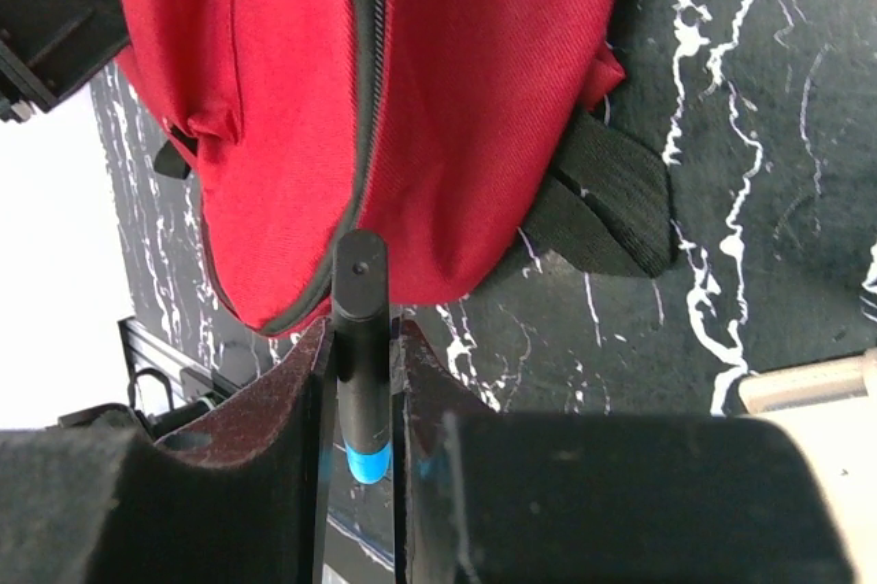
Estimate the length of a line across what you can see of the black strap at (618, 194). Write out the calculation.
Actual size ≈ 5.3 cm
Edges: (581, 270), (643, 146)
Apparent size = √((643 - 581)² + (270 - 146)²) = 139 px
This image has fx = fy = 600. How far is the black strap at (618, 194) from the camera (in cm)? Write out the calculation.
Depth = focal length × actual size / apparent size = 600 × 5.3 / 139 = 22.9 cm
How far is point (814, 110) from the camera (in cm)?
17.1
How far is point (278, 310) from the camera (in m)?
0.243
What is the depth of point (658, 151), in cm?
20.8
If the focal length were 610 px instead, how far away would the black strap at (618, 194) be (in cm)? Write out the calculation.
Depth = focal length × actual size / apparent size = 610 × 5.3 / 139 = 23.3 cm
